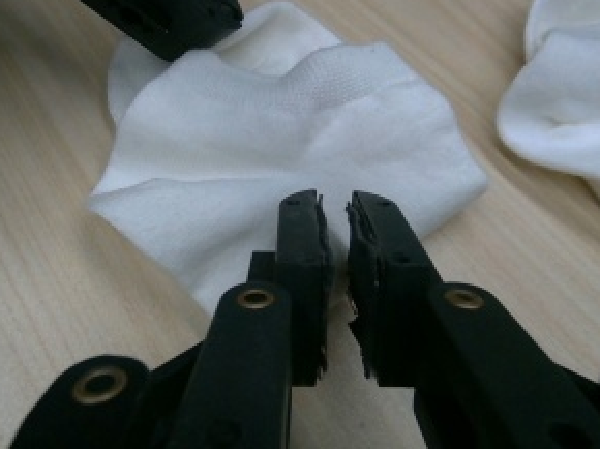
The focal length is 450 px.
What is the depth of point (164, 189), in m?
0.089
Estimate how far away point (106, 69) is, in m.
0.140
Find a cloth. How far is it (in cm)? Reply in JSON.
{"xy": [288, 112], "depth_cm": 10.8}
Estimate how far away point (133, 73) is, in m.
0.132
